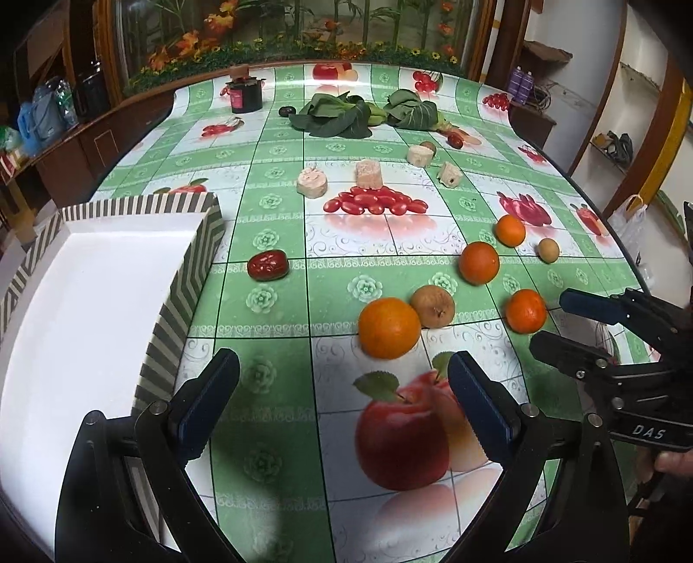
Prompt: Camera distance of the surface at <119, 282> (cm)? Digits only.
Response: 15.7

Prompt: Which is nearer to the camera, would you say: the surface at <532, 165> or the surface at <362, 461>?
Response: surface at <362, 461>

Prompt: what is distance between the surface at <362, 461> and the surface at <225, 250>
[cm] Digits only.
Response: 17.0

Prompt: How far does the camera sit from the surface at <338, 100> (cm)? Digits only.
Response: 31.3

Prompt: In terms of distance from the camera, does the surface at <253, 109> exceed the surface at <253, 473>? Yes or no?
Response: yes

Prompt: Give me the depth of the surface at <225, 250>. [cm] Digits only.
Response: 18.9

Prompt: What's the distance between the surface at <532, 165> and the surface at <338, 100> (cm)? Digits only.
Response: 36.0

